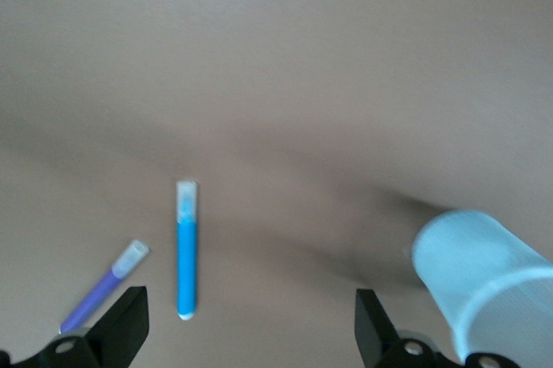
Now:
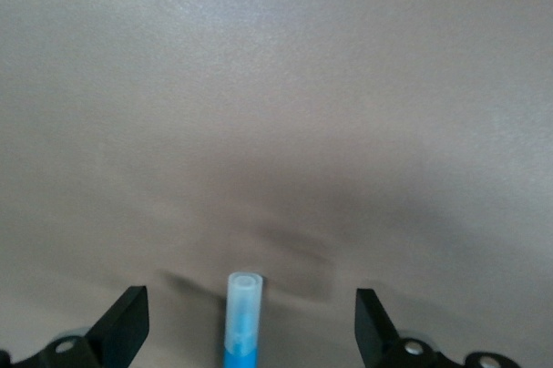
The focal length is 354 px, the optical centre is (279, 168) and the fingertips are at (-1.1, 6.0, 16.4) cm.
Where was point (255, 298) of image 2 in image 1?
[193, 194]
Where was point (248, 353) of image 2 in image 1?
[190, 223]
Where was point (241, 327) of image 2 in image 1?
[185, 209]
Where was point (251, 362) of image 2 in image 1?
[192, 229]
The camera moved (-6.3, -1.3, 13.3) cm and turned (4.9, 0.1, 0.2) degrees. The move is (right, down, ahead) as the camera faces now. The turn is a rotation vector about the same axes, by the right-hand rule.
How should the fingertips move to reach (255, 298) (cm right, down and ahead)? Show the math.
In image 1: (193, 194)
Lens distortion: small
With the camera's turn undone = (193, 194) rotated by (-4.9, -0.1, -0.2) degrees = (192, 225)
Shift in y = 225 - 298 = -73 px
Pixels from centre = 225 - 168 = 57 px
Depth = (focal length * move down - pixels from centre * move ahead) / shift = (354 * (-1.3) - 57 * 13.3) / (-73) = (-460.2 - 758.1) / (-73) = -1218.3 / (-73) = 16.7 cm
Right of the camera = (x - centre x) * depth / focal length = (255 - 279) * 16.7 / 354 = -1.1 cm
Down from the camera = (y - centre y) * depth / focal length = (298 - 168) * 16.7 / 354 = 6.1 cm
From the fingertips = (right, down, depth) - fingertips = (-1.1, 6.1, 16.7) - (-1.1, 6.0, 16.4) = (0.0, 0.1, 0.3) cm
Is that point where the fingertips would close? yes
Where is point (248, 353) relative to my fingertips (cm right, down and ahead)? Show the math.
In image 1: (190, 223)
Lens distortion: small
With the camera's turn undone = (190, 223) rotated by (-4.9, -0.1, -0.2) degrees = (188, 255)
Shift in y = 255 - 353 = -98 px
Pixels from centre = 255 - 168 = 87 px
Depth = (focal length * move down - pixels from centre * move ahead) / shift = (354 * (-1.3) - 87 * 13.3) / (-98) = (-460.2 - 1157.1) / (-98) = -1617.3 / (-98) = 16.5 cm
Right of the camera = (x - centre x) * depth / focal length = (248 - 279) * 16.5 / 354 = -1.4 cm
Down from the camera = (y - centre y) * depth / focal length = (353 - 168) * 16.5 / 354 = 8.6 cm
From the fingertips = (right, down, depth) - fingertips = (-1.4, 8.6, 16.5) - (-1.1, 6.0, 16.4) = (-0.3, 2.6, 0.1) cm
Is that point where the fingertips would close? no
